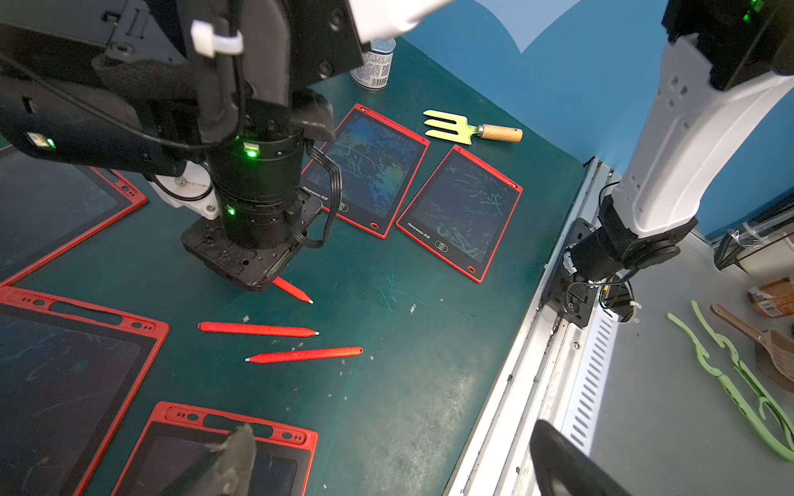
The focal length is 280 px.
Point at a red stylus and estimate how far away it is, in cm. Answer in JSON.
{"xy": [354, 350], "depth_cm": 30.0}
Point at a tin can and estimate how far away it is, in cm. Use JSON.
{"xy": [370, 75], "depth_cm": 49.1}
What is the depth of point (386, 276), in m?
0.35
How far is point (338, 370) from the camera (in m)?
0.29
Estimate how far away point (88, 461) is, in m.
0.21
